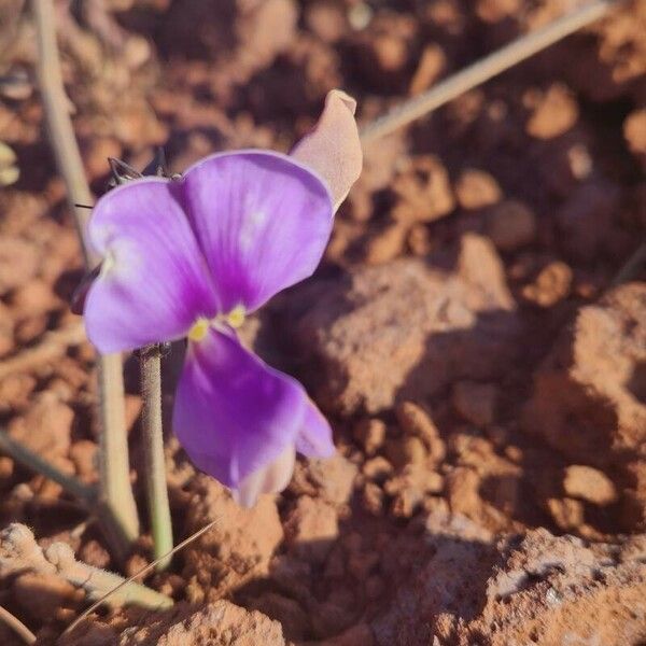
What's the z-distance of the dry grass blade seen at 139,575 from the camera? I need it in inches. Maybe 4 in.
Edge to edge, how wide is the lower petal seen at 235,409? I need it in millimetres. Approximately 8 mm.
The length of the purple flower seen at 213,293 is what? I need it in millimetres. I'd guess 22 mm.
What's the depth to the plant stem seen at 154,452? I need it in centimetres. Close to 9 cm.
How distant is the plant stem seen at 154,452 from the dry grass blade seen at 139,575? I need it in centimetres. Just about 1 cm.
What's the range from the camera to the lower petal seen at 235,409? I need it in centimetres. Estimated at 7 cm.
